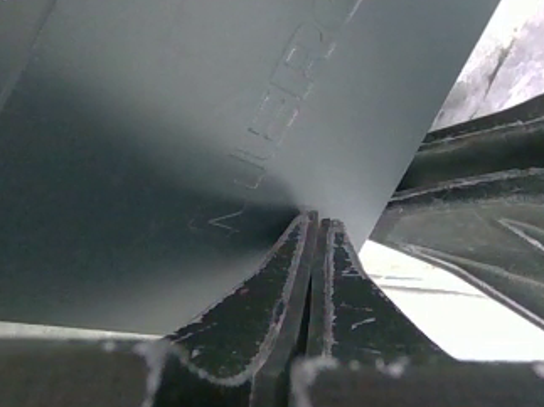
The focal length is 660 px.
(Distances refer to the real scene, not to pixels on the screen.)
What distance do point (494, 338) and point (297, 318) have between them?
0.256 metres

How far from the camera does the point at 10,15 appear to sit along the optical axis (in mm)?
104

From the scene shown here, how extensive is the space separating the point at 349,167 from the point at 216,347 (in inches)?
3.18

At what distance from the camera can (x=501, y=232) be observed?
0.568 feet

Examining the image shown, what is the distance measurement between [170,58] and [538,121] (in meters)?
0.105

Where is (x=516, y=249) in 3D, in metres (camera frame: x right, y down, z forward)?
(0.068, 0.013, 0.178)

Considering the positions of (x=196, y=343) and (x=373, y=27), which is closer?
(x=196, y=343)

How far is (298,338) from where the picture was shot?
0.084 m

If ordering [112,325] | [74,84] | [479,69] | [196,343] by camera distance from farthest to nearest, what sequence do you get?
[479,69], [112,325], [74,84], [196,343]

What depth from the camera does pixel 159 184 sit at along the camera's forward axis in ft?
0.401

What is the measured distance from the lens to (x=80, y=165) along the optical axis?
11.1cm

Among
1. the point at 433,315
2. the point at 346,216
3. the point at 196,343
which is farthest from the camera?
the point at 433,315

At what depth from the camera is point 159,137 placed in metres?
0.117

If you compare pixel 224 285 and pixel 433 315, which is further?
pixel 433 315

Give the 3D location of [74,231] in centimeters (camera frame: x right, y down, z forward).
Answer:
(-3.3, 0.4, 11.6)

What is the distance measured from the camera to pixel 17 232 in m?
0.110

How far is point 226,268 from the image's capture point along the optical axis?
0.143 meters

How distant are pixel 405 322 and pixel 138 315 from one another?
0.210 ft

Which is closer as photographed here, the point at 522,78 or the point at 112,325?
the point at 112,325

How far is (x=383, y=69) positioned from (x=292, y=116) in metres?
0.025

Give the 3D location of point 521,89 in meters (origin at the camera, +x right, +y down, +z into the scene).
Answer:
(0.092, -0.042, 0.232)

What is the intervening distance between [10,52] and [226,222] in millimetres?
53

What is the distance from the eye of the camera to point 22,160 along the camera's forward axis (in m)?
0.105
